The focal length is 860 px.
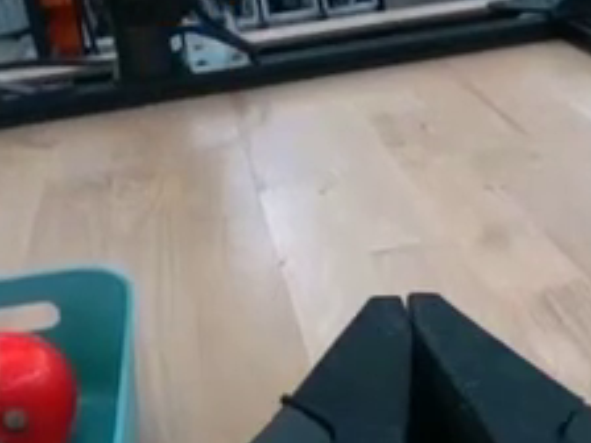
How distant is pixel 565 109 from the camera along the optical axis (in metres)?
0.599

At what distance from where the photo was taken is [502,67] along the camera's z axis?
697mm

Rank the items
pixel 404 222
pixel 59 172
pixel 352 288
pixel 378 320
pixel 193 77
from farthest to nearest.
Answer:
pixel 193 77
pixel 59 172
pixel 404 222
pixel 352 288
pixel 378 320

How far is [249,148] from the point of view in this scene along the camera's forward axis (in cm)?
60.7

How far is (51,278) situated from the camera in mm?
351

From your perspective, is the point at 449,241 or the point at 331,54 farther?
the point at 331,54

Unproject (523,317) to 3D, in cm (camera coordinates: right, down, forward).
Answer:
(10.4, 4.3, 38.5)

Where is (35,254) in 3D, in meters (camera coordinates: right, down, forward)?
(-0.151, 0.019, 0.500)

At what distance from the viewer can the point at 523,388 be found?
2.99 inches

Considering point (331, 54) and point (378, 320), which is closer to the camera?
point (378, 320)

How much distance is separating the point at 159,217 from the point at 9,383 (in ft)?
0.737

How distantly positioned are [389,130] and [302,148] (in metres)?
0.065

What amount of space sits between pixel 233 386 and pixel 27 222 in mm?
231

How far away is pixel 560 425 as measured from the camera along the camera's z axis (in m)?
0.069

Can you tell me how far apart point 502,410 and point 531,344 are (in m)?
0.309

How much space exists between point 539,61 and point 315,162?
24.3 cm

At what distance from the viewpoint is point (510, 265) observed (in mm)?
425

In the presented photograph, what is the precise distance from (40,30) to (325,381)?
2.606 m

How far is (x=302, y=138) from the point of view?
610mm

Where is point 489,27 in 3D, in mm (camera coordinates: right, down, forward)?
(171, -171, 739)

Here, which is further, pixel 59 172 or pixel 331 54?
pixel 331 54

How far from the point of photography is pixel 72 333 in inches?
13.96

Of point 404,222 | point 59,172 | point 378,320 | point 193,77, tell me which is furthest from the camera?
point 193,77
